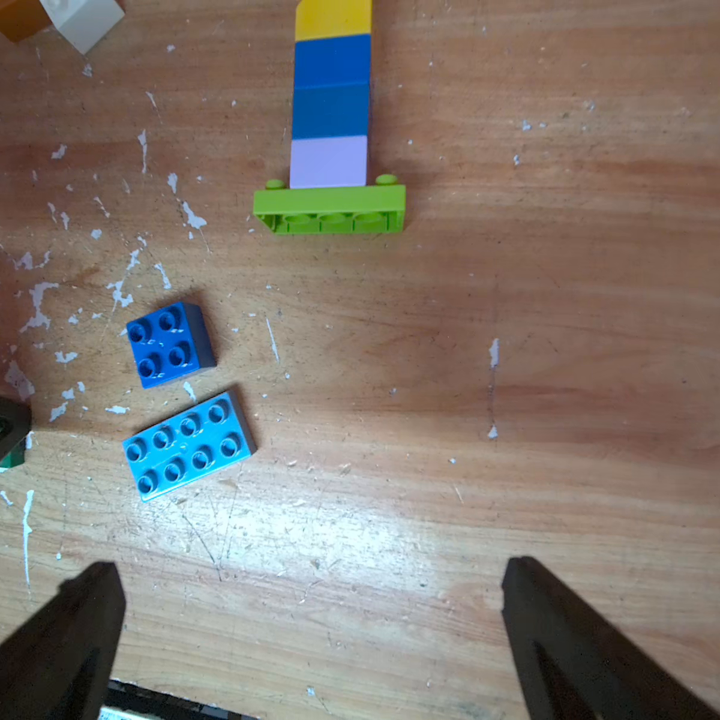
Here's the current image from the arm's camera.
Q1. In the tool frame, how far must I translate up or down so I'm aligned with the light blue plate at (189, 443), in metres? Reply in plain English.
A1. The TCP, moving up or down in the end effector's frame to center on the light blue plate at (189, 443), needs to go 0.041 metres down.

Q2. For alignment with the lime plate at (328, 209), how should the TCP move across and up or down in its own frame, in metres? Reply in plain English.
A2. The in-plane displacement from the gripper axis to the lime plate at (328, 209) amounts to 0.006 metres right and 0.062 metres up.

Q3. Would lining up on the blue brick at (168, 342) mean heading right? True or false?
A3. False

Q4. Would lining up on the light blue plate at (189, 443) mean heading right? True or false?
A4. False

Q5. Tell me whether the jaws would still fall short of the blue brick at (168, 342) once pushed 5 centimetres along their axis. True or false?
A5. True

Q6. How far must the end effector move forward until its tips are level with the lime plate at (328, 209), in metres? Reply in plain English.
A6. Along the gripper's pointing direction, the lime plate at (328, 209) lies ahead of the fingertips by 0.112 metres.

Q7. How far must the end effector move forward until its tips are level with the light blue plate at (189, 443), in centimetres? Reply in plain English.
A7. The approach depth from the fingertips to the light blue plate at (189, 443) is about 9.8 centimetres.

